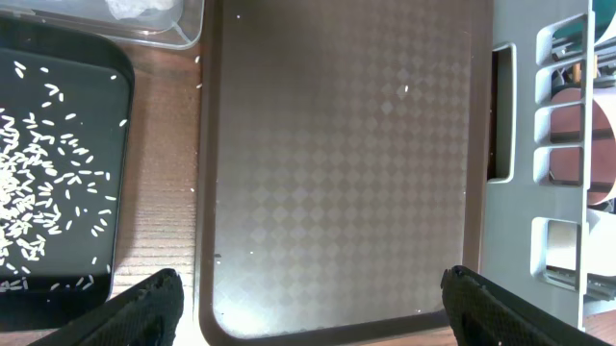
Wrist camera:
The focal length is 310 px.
### Compute the x-y correction (tool frame, no approach) needed to point the gripper at the black tray located at (89,66). Tell me briefly.
0.162 meters to the left and 0.043 meters up, roughly.

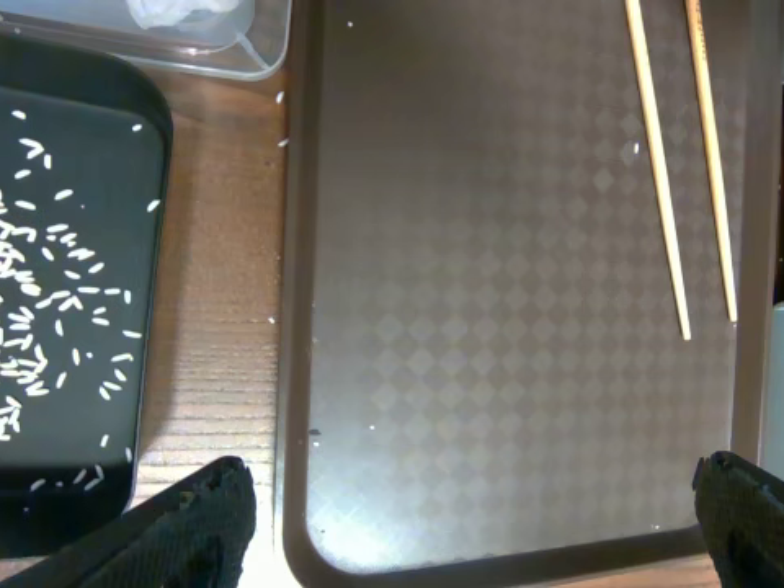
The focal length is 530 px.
### Compute the x-y correction (tool frame, no approach) needed to point the gripper at the black tray located at (84,97). Tell me briefly.
0.163 meters to the left and 0.050 meters up, roughly.

